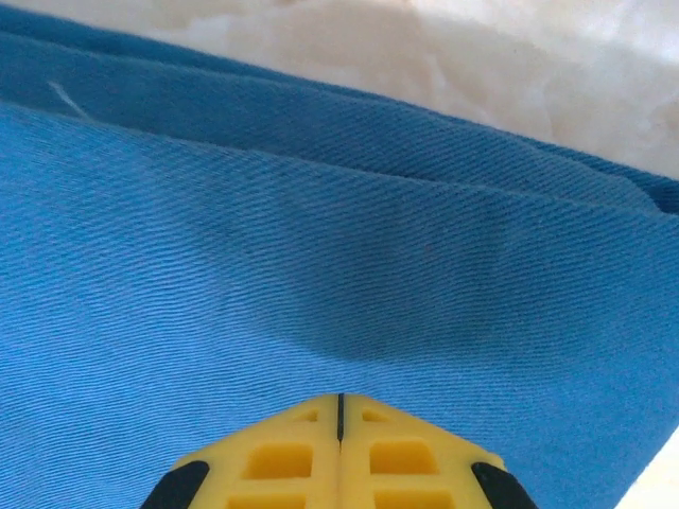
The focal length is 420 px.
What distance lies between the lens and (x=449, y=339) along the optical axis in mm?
115

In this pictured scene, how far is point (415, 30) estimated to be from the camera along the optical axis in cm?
10.2

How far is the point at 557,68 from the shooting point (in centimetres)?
10.6

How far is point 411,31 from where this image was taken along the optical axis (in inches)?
4.04

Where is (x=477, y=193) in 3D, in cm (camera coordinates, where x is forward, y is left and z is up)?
(10.2, -3.4, 1.6)

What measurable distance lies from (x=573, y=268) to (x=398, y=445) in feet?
0.23

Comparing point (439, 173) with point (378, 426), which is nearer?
point (378, 426)

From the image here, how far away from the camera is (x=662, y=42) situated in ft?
0.34

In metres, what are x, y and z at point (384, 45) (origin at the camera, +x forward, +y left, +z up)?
(0.104, -0.011, 0.054)

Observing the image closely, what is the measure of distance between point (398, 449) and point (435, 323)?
49 mm

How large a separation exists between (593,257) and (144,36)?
12.7cm

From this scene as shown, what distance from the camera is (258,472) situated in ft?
0.23

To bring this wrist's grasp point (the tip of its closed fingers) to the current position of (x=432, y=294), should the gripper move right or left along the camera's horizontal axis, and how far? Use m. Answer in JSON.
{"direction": "right", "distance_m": 0.024}

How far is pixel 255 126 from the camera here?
3.94 inches

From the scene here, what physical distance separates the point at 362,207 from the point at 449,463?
0.196ft

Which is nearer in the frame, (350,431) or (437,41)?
(350,431)

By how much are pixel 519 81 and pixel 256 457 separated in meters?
0.11

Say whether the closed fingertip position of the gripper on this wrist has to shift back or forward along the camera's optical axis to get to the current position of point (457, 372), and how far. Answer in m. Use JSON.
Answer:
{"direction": "forward", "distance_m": 0.024}

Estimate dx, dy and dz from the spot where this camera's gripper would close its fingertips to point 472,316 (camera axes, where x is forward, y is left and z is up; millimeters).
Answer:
(20, -35, 20)

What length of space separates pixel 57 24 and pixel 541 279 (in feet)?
0.45

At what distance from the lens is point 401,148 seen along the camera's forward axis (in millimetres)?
101

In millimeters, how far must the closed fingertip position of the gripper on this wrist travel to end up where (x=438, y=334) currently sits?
37

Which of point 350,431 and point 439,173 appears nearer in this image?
point 350,431

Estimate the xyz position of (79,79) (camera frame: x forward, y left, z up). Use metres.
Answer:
(0.097, 0.062, 0.043)

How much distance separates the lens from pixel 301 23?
0.335 feet
